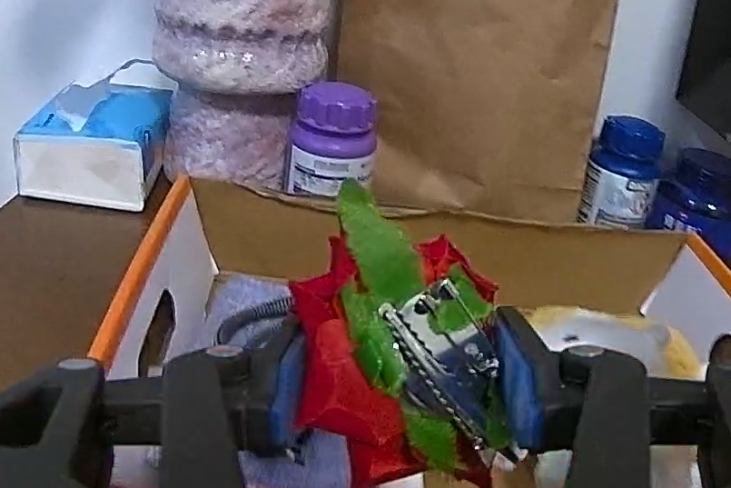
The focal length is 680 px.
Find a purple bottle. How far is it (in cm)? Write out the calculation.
Location: (333, 133)
Edges: (289, 136), (376, 144)
Size in pixels = √((376 - 289)² + (144 - 136)²) = 87 px
Actual size ≈ 6.1 cm
Depth = focal length · actual size / size in pixels = 680 · 6.1 / 87 = 47.7 cm
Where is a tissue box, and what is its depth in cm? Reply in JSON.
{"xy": [92, 144], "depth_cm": 44.5}
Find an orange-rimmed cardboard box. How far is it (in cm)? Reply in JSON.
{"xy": [212, 227], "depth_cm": 39.4}
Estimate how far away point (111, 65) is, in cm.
59.3
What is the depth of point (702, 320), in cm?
38.2
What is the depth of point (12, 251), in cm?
39.1
